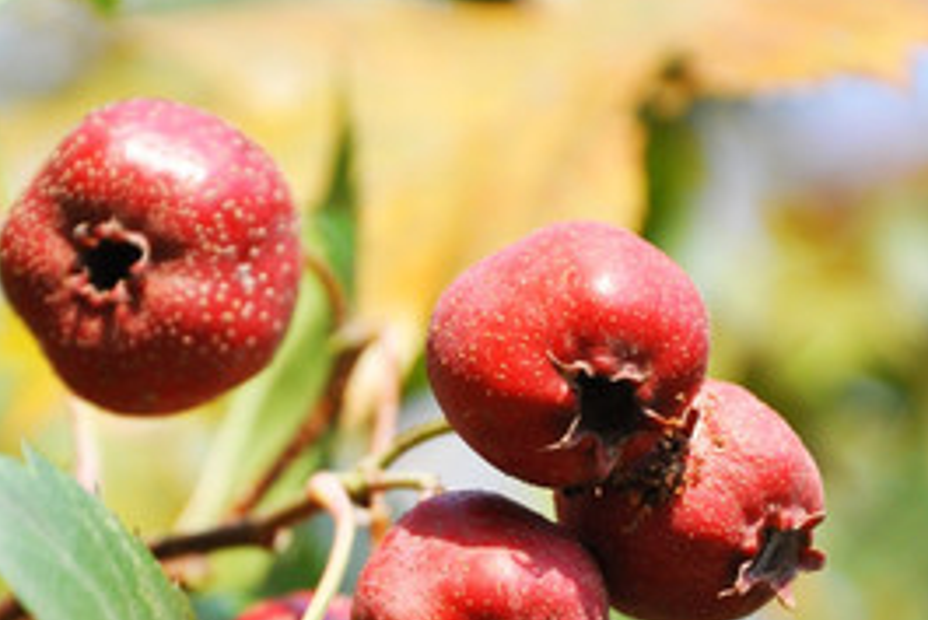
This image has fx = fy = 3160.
**Which is more close to camera, the spot at 509,197 or the red hawthorn fruit at 152,257? Use a full sentence.**
When the spot at 509,197 and the red hawthorn fruit at 152,257 are compared by distance to the camera, the closer is the red hawthorn fruit at 152,257.

**Which is more close to camera, the spot at 583,555 or the spot at 379,229? Use a full sentence.**
When the spot at 583,555 and the spot at 379,229 are compared by distance to the camera, the closer is the spot at 583,555.

**What depth does the camera see the spot at 611,155 at? Use a full sentence.**
The z-distance from the camera to the spot at 611,155 is 30.8 centimeters.

